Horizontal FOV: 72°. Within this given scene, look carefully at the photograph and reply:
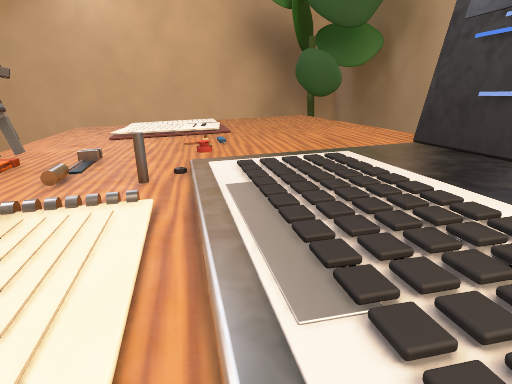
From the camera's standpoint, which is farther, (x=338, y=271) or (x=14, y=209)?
(x=14, y=209)

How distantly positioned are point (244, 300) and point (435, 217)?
222 mm

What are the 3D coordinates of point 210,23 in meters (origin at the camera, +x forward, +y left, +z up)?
(3.045, 0.391, 1.448)

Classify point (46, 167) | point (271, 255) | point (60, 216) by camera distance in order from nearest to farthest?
point (271, 255) < point (60, 216) < point (46, 167)

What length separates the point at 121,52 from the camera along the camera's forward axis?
9.719 feet

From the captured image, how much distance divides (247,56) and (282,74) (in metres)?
0.361

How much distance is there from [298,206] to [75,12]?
3.182 meters

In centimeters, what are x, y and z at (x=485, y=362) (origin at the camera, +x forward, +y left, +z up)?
(18.3, -11.9, -8.8)

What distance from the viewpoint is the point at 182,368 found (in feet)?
0.709

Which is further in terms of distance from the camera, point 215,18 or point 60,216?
point 215,18

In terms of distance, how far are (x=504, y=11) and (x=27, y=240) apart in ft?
2.964

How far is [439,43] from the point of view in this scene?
202.9cm

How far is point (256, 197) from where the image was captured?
0.478m

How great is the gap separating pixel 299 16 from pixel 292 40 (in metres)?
0.712

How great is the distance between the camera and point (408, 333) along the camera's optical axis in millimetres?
192

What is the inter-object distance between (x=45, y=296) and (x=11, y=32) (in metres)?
3.316

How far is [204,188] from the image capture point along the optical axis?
1.817 feet

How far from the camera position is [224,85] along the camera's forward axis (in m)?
3.201

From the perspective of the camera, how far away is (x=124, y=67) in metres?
2.996

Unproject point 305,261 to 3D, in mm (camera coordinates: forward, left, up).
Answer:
(294, -41, -58)

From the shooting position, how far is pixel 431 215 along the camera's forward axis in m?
0.363

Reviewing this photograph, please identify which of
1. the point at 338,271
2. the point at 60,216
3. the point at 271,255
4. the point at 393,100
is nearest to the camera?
the point at 338,271

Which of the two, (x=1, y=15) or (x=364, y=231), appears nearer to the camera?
(x=364, y=231)
